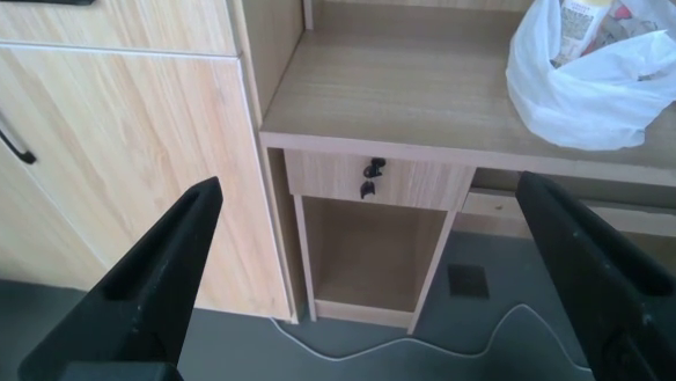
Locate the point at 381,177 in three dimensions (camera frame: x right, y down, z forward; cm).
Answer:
(6.3, -1.7, 55.7)

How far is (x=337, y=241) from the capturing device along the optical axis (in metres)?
0.999

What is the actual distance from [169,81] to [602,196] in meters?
0.622

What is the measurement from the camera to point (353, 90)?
57.6cm

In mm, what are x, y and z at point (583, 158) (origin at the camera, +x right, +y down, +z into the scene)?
(310, -40, 483)

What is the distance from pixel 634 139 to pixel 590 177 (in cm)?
7.0

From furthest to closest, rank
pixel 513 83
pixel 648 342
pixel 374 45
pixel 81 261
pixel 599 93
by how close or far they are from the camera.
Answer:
pixel 81 261 → pixel 374 45 → pixel 513 83 → pixel 599 93 → pixel 648 342

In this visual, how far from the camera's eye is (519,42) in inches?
20.24

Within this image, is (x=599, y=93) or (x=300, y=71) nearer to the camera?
(x=599, y=93)

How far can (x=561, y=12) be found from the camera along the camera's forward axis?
0.541 metres

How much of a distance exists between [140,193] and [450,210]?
1.669ft

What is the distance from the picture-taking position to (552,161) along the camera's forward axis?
0.487m

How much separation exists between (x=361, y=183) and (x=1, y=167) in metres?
0.603

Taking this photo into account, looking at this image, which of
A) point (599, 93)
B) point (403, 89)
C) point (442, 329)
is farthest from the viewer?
point (442, 329)

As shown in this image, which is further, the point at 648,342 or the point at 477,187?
the point at 477,187

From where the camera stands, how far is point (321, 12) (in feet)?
2.435

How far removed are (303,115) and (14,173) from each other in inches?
20.23

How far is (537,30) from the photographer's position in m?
0.487

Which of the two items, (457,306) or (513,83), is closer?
(513,83)

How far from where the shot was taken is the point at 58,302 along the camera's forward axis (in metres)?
0.994

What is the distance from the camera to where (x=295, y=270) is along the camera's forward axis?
2.689 feet

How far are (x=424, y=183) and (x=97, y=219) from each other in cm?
59.6

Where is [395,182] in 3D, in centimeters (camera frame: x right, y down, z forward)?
(8.4, -1.0, 56.1)
